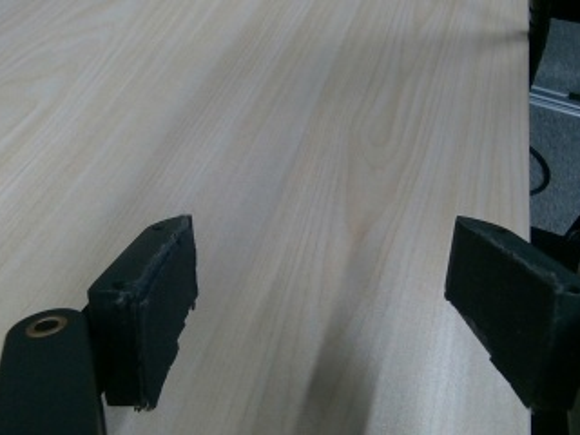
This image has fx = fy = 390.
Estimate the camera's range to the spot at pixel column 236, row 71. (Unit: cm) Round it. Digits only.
21
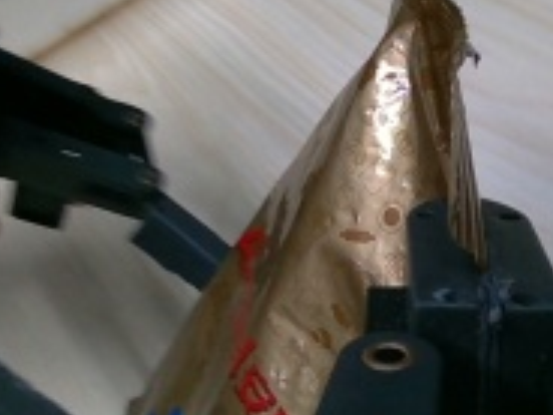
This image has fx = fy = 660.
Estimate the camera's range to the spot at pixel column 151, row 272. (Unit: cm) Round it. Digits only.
28
